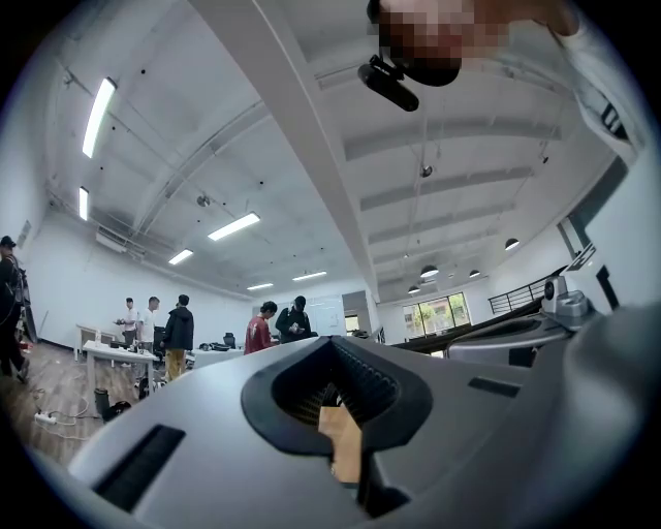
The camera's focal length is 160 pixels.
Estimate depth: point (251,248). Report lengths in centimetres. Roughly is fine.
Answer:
Point (251,248) sits about 458 centimetres away.
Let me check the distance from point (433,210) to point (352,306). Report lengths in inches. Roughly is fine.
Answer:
Somewhere around 167 inches.
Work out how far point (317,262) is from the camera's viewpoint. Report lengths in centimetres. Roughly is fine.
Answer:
Close to 608 centimetres.
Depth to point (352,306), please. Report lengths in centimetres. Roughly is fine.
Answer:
Close to 578 centimetres.
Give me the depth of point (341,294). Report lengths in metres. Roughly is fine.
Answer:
Close to 5.82 metres.
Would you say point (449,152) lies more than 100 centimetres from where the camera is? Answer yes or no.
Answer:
Yes.
